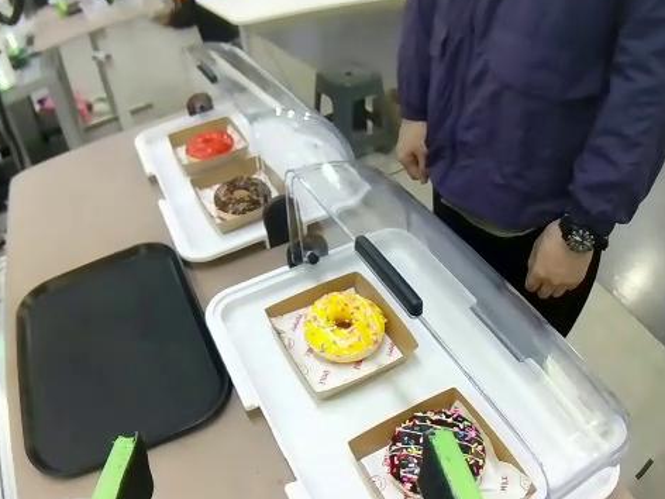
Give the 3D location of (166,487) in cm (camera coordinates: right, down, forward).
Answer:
(-17.1, 24.4, 46.9)

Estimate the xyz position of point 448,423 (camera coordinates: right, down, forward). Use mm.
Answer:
(113, 166, 462)

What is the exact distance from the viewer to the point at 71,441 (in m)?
0.511

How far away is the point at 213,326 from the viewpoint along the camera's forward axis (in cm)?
60.2

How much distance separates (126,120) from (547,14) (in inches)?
97.76

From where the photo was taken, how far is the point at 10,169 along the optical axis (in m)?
2.203

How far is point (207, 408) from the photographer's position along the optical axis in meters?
0.540

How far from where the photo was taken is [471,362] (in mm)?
554

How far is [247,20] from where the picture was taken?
1566mm

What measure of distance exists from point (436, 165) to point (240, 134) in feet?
1.261

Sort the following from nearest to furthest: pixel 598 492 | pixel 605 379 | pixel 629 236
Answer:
pixel 598 492 < pixel 605 379 < pixel 629 236

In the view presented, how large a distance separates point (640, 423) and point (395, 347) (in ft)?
3.947

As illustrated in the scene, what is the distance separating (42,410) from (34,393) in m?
0.035

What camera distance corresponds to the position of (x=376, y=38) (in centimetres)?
251.6

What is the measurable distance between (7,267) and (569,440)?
0.875 meters

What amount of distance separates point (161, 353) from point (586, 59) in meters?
0.623

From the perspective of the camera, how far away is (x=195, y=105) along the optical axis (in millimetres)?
1035

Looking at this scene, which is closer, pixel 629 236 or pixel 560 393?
pixel 560 393

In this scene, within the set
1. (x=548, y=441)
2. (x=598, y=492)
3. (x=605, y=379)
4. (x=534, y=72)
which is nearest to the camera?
(x=598, y=492)

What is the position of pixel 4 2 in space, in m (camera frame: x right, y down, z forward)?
(-0.601, -0.473, 0.733)

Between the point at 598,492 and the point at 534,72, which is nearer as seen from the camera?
the point at 598,492

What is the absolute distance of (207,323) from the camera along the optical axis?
60.4 cm

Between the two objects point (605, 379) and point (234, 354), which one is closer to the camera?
point (234, 354)
